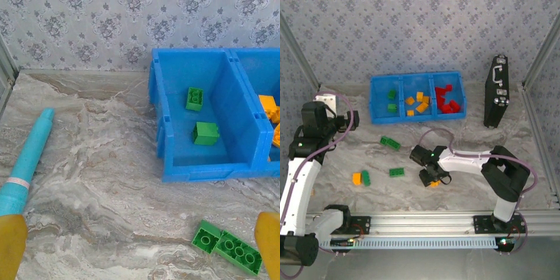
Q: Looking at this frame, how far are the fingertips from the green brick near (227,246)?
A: 0.311 metres
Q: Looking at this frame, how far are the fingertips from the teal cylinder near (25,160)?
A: 0.348 metres
